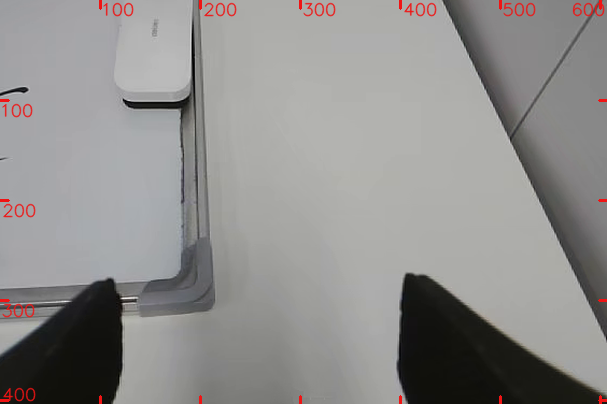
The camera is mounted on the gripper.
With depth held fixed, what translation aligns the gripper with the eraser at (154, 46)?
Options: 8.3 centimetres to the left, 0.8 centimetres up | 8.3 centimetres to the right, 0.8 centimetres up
8.3 centimetres to the left, 0.8 centimetres up
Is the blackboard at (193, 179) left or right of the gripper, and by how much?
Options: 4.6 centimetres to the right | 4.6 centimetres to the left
4.6 centimetres to the left
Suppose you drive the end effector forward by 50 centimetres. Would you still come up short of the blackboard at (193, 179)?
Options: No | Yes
No
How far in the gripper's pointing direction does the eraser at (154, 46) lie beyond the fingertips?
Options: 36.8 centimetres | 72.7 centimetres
36.8 centimetres
